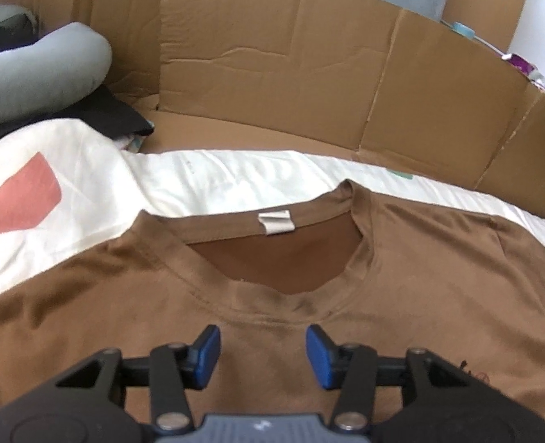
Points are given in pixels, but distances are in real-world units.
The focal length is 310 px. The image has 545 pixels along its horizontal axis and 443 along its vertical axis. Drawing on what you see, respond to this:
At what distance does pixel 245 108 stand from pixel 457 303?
1.094ft

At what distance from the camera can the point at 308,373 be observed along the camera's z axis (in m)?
0.156

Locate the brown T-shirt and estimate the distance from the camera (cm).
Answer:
(101, 307), 15.3 cm

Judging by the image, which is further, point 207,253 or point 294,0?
point 294,0

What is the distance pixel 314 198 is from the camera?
26.2 cm

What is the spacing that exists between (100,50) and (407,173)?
1.306 ft

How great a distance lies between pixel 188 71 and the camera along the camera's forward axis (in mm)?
361

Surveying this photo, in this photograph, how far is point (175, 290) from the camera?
6.87 inches

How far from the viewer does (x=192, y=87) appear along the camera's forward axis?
1.237 ft

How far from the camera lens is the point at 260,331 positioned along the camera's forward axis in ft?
0.549

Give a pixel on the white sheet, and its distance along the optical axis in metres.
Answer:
(204, 180), 0.251 metres

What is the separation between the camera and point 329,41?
0.992 feet

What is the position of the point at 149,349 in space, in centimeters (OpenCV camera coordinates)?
(-6.7, 6.9, 14.6)

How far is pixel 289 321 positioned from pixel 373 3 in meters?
0.328

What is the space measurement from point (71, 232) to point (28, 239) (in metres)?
0.032

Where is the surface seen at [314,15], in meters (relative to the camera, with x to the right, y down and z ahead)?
(0.049, -0.235, 0.286)

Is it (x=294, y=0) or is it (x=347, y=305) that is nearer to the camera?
(x=347, y=305)

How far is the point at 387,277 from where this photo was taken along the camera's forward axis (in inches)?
8.57

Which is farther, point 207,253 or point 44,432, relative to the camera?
point 207,253
